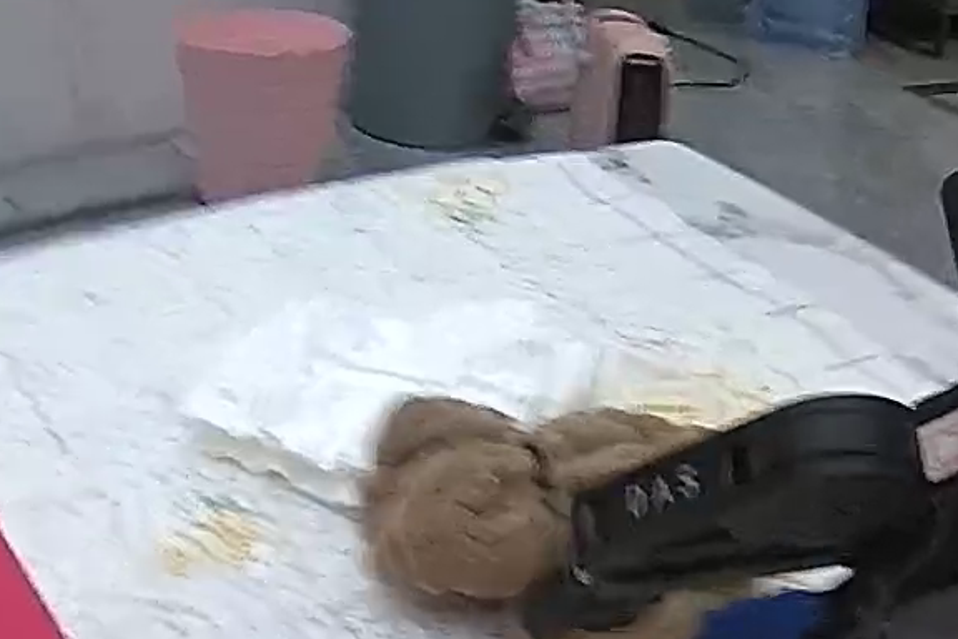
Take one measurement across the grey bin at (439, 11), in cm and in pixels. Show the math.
Real size ~ 23.2 cm
Edge pixels: (356, 5), (514, 18)
Apparent size = sqrt((514 - 356)**2 + (18 - 5)**2) = 159 px
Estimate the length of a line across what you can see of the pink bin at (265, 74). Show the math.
Real size ~ 19.5 cm
Edge pixels: (186, 109), (341, 89)
Apparent size = sqrt((341 - 186)**2 + (109 - 89)**2) = 156 px
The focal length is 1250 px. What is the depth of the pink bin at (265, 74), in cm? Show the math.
Distance = focal length * real size / apparent size = 1250 * 19.5 / 156 = 156.2 cm
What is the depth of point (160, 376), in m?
0.49
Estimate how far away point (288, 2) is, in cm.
177.1
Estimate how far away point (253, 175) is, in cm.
154.1
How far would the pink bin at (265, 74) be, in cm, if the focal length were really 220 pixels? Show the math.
Distance = focal length * real size / apparent size = 220 * 19.5 / 156 = 27.5 cm
